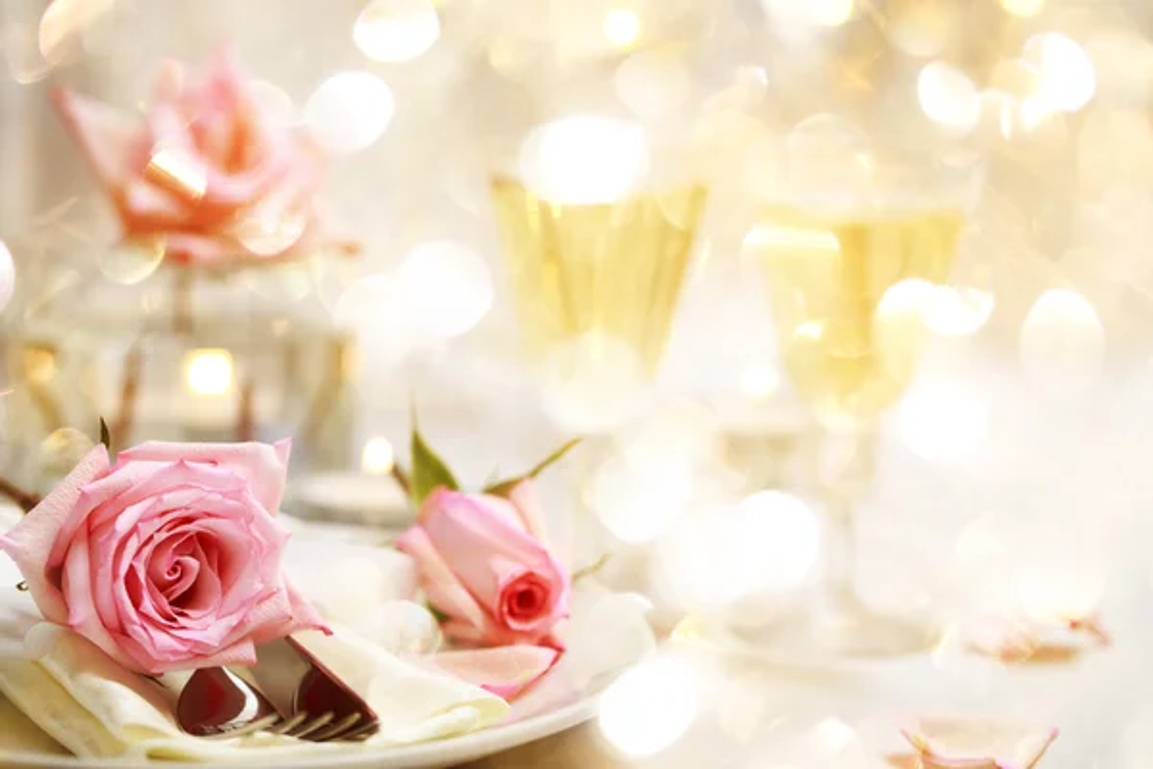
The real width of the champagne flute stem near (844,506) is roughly 1 cm.
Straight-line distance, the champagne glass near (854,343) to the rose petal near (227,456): 26 cm.
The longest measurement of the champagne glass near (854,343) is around 16 cm.
